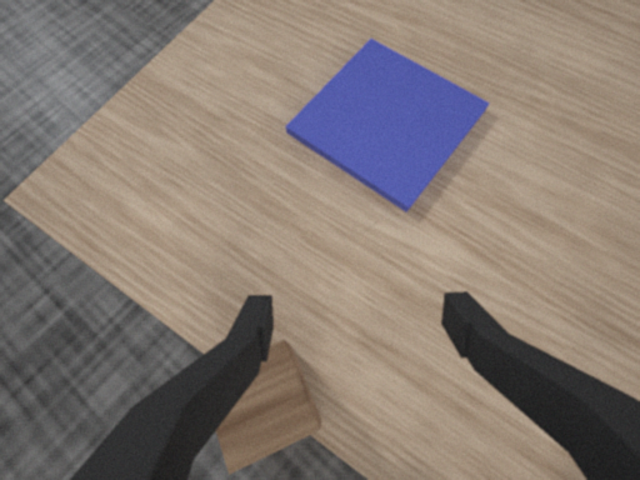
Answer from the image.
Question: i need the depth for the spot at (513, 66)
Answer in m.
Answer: Its depth is about 0.250 m.

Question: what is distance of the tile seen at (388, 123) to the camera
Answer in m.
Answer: Approximately 0.228 m.

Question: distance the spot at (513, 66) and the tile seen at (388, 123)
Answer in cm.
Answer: Around 9.9 cm, point to point.

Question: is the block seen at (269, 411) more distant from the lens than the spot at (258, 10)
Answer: no

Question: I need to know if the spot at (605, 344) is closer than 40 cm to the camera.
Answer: yes

